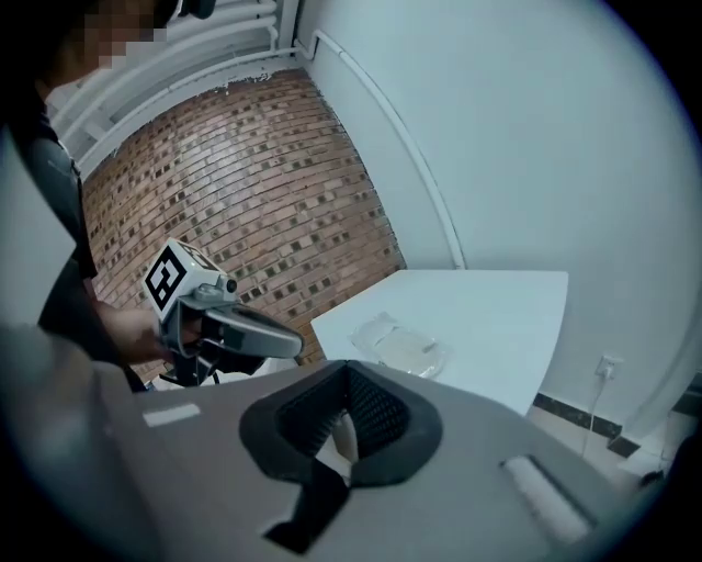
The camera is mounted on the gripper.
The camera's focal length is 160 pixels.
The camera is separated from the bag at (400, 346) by 33.9 centimetres.
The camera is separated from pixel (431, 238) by 76.5 centimetres.
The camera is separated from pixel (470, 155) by 41.3 centimetres.
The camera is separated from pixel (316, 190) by 85.5 centimetres.
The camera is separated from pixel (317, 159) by 84.0 centimetres.
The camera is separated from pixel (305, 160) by 81.9 centimetres.
